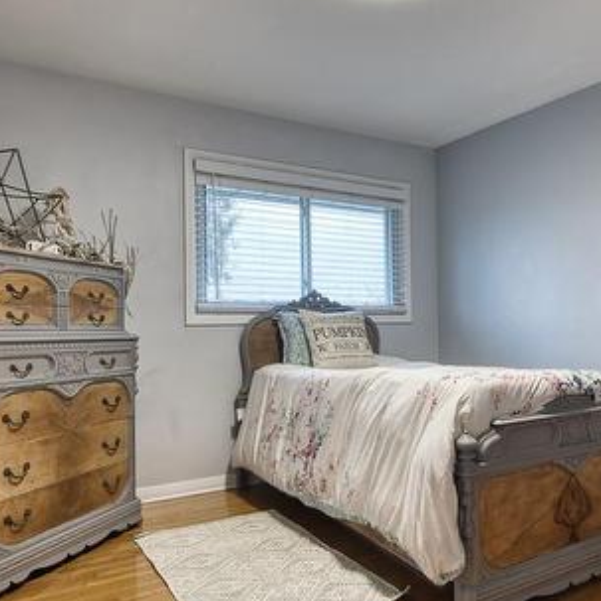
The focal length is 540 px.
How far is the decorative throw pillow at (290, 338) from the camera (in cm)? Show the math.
Edges: (288, 310), (297, 365)
Real size ≈ 35.4 cm
Apparent size = sqrt((297 - 288)^2 + (365 - 310)^2) = 56 px
Depth = focal length * real size / apparent size = 540 * 35.4 / 56 = 341.4 cm
